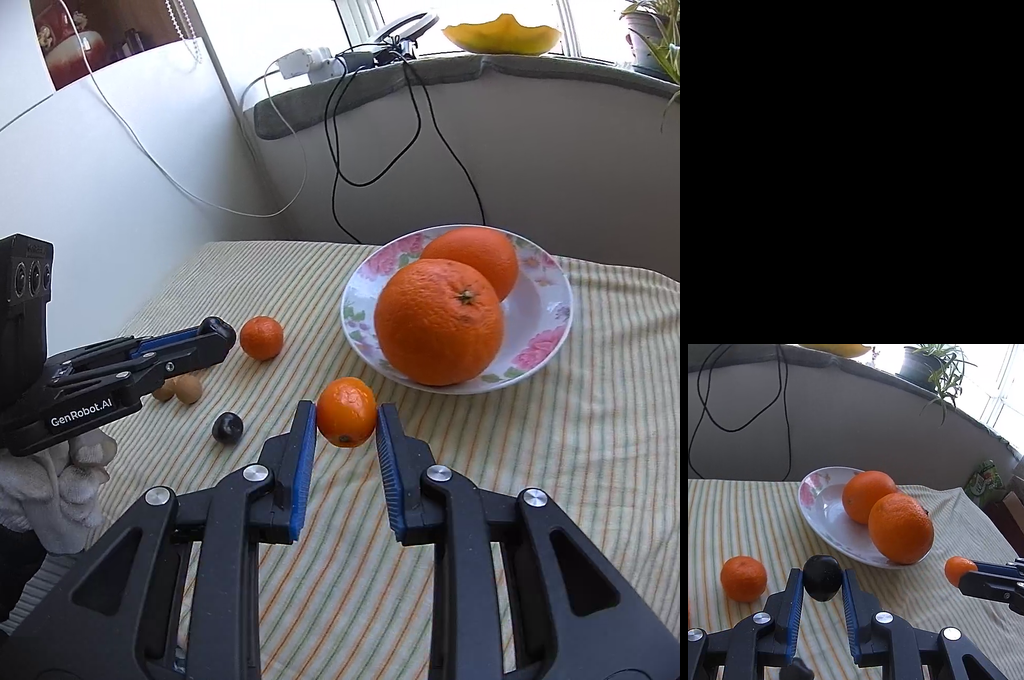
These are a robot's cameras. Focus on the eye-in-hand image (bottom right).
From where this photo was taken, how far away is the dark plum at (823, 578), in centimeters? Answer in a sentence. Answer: The distance between the lens and the dark plum at (823, 578) is 11.1 cm.
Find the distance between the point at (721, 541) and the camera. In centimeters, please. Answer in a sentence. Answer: The point at (721, 541) lies at roughly 19.5 cm from the camera.
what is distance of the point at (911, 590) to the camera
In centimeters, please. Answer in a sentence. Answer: The distance between the lens and the point at (911, 590) is 24.1 cm.
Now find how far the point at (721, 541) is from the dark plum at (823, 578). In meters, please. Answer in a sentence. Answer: Taking depth into account, the dark plum at (823, 578) and the point at (721, 541) are 0.145 m apart.
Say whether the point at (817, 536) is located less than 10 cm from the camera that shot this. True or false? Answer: false
